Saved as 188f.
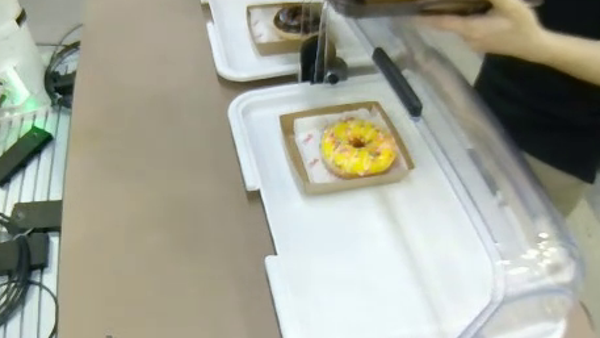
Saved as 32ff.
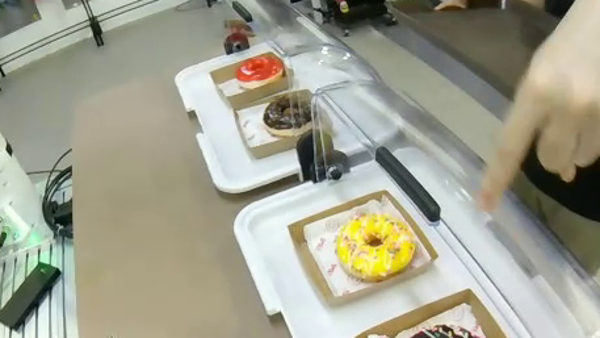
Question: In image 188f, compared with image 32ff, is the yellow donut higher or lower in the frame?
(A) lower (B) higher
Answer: (B)

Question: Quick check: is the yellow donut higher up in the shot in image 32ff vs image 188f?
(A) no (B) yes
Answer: (A)

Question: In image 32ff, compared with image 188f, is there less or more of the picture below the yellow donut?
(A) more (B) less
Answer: (B)

